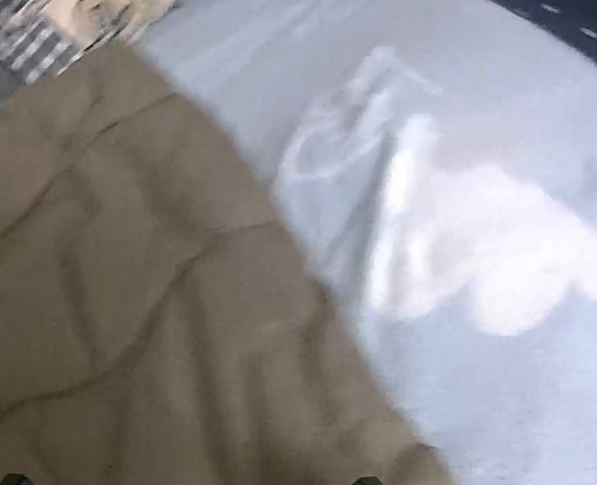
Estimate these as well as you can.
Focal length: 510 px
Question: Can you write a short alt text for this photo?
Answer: A wrinkled brown cloth lies beside a pale blue fabric with a white cloud-like shape on it.

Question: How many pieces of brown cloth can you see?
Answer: One

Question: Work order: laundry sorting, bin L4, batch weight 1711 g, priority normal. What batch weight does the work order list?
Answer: 1711 g

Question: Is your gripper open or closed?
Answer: Open, as the two tips are apart

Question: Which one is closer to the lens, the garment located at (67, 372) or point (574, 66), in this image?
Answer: the garment located at (67, 372)

